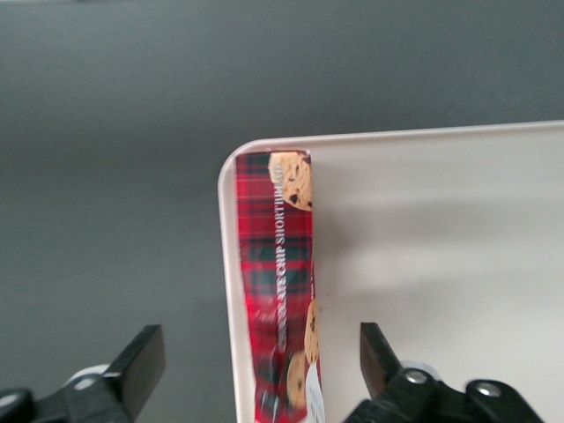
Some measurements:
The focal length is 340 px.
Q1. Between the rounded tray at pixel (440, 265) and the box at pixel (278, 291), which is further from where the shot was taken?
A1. The rounded tray.

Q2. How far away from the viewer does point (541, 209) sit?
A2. 23.1 cm.

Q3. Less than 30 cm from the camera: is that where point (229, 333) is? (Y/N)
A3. Y.

